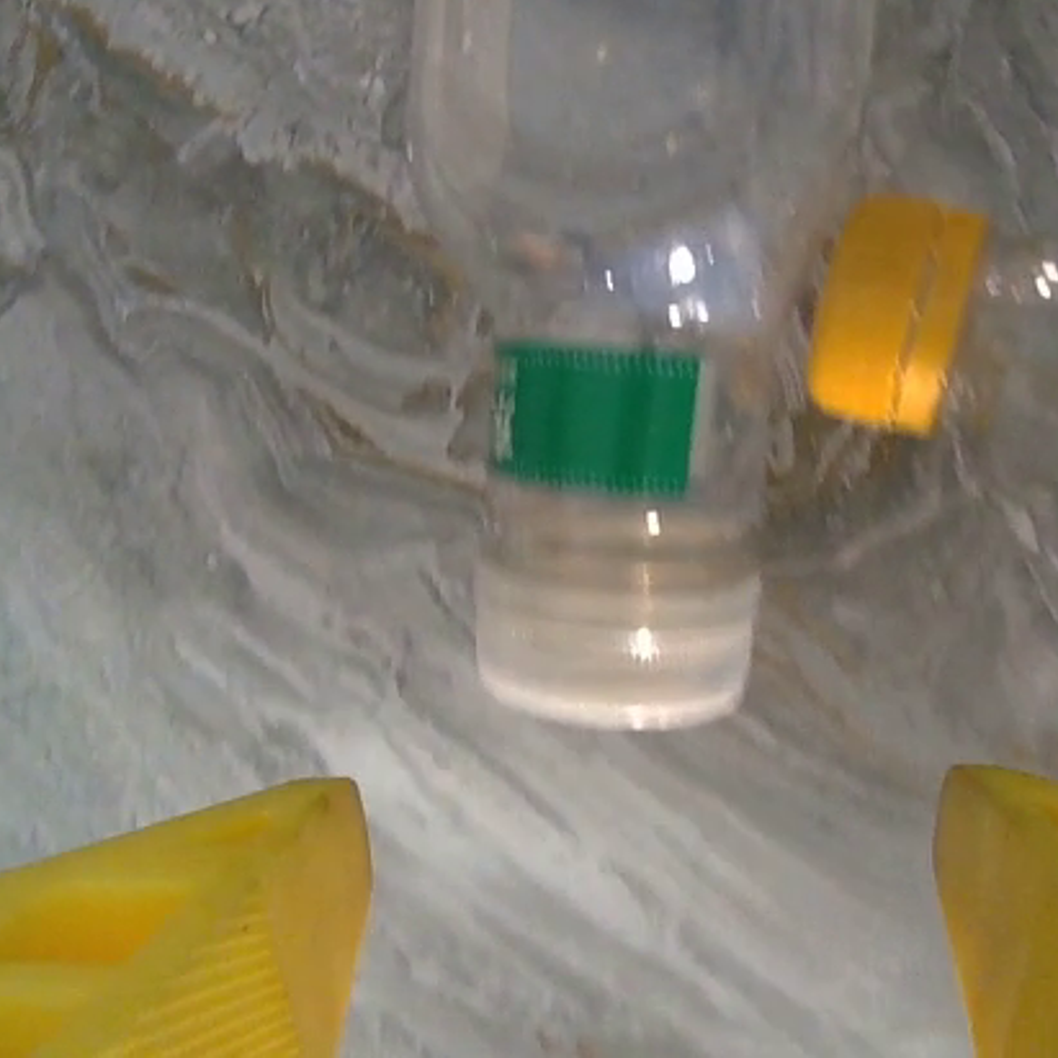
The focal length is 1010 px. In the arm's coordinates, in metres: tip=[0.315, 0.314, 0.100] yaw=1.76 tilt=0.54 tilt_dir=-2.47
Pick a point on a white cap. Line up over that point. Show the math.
White cap: pixel (657, 657)
Where the gripper would land: (744, 705)
Error right in the picture: about -0.009 m
Error up in the picture: about 0.009 m
Picture right, in the arm's axes = (cos(yaw), sin(yaw)) = (cos(1.76), sin(1.76)) = (-0.188, 0.982)
Picture up, in the arm's axes = (-sin(yaw), cos(yaw)) = (-0.982, -0.188)
Move = error right * picture right + error up * picture up = -0.009 * (-0.188, 0.982) + 0.009 * (-0.982, -0.188) = (-0.007, -0.011) m
Goal = tip + move = (0.315, 0.314) + (-0.007, -0.011) = (0.308, 0.303) m
Length of the move = sqrt((-0.007)^2 + (-0.011)^2) = 0.013 m
Lined up to begin with (within 0.02 m)? 0.013 < 0.02, so yes
